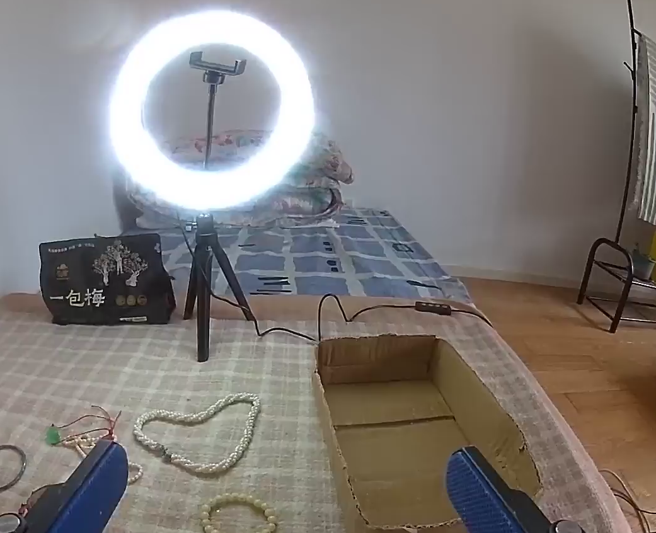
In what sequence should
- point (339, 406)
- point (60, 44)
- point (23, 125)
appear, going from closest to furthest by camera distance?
point (339, 406), point (23, 125), point (60, 44)

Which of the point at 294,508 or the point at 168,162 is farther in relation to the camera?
the point at 168,162

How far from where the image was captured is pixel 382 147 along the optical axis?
172.4 cm

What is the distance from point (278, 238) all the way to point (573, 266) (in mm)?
1776

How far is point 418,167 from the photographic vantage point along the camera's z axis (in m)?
1.763

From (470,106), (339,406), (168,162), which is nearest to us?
(339,406)

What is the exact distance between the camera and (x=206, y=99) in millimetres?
1519

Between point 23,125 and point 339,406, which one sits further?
point 23,125

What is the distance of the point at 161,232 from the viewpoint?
120.2 cm

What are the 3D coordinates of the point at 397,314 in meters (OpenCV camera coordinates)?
(0.126, 0.083, 0.683)

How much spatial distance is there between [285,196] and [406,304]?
27.31 inches

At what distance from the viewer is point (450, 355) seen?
0.453m

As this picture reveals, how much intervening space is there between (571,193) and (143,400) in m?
2.192

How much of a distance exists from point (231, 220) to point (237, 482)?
1.060 m

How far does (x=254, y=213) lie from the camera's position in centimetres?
128.3

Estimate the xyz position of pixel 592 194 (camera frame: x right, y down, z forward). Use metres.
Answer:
(1.501, -0.468, 1.814)

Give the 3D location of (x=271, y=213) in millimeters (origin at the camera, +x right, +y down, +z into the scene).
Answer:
(-184, -181, 1289)

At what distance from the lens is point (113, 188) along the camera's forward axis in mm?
1157

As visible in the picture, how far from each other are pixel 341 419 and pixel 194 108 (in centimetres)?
153.5

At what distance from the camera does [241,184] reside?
49.5 centimetres

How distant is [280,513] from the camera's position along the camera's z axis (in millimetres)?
283

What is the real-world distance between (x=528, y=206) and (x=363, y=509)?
1936 millimetres

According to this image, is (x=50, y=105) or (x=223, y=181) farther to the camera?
(x=50, y=105)
